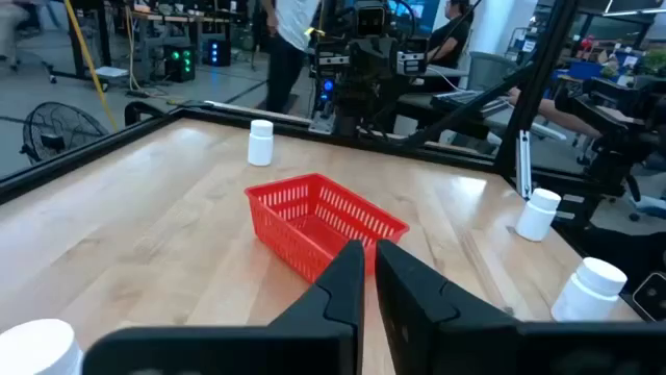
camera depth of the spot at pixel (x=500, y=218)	543 millimeters
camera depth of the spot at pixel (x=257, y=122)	564 millimeters
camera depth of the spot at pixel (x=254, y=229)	402 millimeters
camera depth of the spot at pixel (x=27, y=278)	283 millimeters
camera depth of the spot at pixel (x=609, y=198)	776 millimeters
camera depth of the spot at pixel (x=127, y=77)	3585 millimeters
